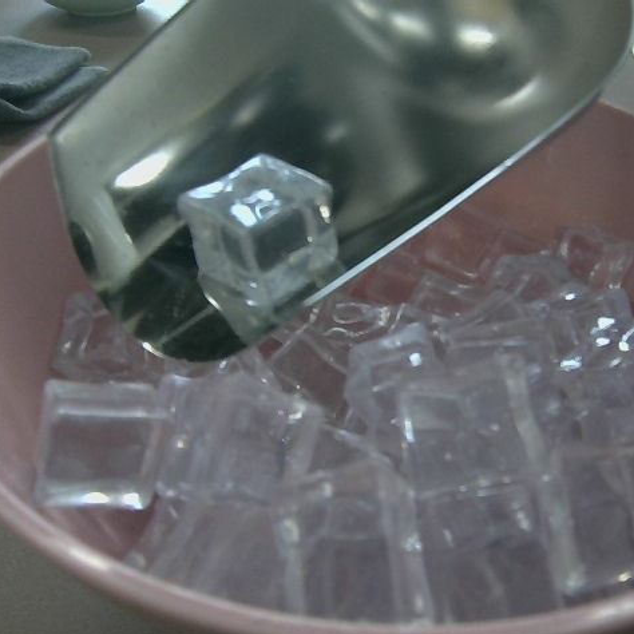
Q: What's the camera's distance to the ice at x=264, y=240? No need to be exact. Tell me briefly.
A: 132mm.
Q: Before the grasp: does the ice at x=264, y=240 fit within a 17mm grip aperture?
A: no
